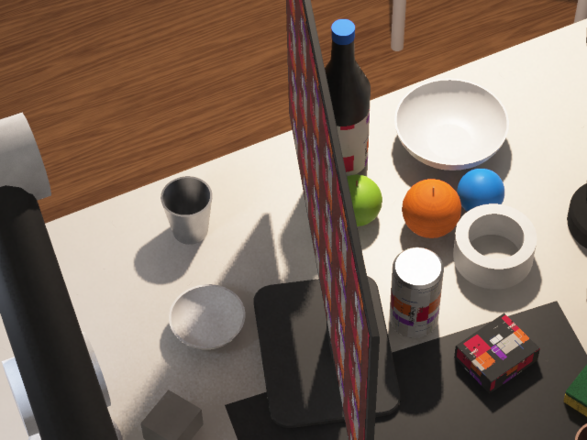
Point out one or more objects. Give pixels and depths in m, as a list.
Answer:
- cup [187, 208]: 2.122 m
- block [172, 419]: 1.897 m

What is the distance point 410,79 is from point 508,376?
137.7cm

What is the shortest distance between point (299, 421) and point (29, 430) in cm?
36.9

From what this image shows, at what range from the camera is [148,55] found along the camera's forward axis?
129.52 inches

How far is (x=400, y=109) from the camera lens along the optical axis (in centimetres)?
219.6

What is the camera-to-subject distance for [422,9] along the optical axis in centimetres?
336.1

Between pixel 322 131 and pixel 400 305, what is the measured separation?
0.40 m

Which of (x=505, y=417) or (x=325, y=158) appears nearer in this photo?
(x=325, y=158)

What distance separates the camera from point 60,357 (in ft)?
4.90

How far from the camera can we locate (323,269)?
1830 millimetres

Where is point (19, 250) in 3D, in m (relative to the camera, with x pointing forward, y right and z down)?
(1.514, -0.274, 0.031)

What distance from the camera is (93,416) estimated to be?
4.883 feet

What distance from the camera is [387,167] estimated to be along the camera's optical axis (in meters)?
2.19

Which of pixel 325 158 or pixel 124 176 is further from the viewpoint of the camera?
pixel 124 176

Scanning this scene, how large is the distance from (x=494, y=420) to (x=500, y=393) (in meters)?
0.04

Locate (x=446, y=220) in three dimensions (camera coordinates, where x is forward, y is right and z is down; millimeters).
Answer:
(2058, 208, 1)

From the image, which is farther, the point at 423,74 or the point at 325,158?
the point at 423,74

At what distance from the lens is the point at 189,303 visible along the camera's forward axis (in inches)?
80.05
